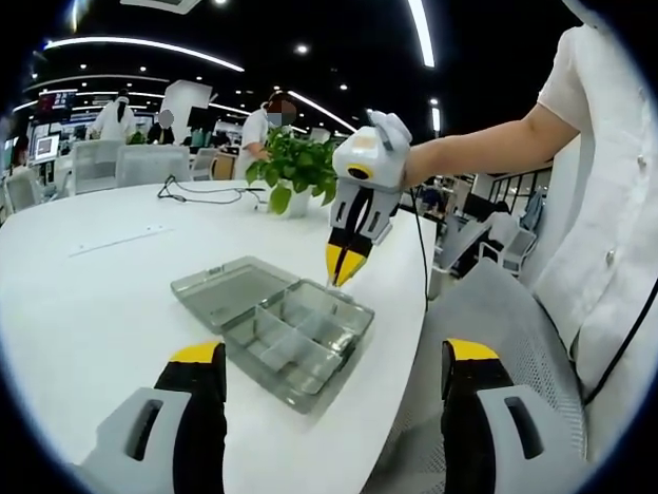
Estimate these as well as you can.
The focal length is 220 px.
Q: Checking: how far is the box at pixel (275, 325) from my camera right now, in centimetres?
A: It's roughly 22.4 cm from the lens.
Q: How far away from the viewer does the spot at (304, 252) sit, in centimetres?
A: Close to 51.9 cm.
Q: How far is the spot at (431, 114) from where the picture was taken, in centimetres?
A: I'd say 386.3 cm.
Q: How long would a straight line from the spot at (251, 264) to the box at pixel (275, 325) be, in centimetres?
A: Around 16.6 cm.
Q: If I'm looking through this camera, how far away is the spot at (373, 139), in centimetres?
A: It's roughly 20.0 cm from the lens.
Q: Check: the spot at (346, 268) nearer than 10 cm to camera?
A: no
